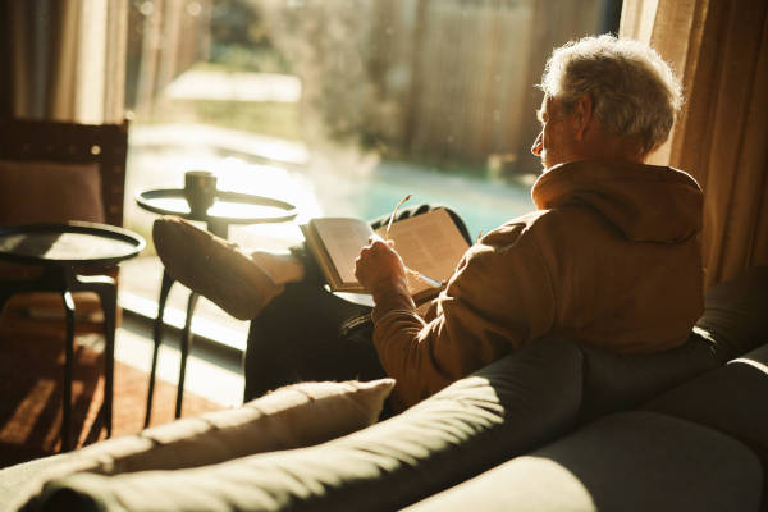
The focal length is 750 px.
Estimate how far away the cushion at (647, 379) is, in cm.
110.7
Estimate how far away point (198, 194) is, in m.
2.018
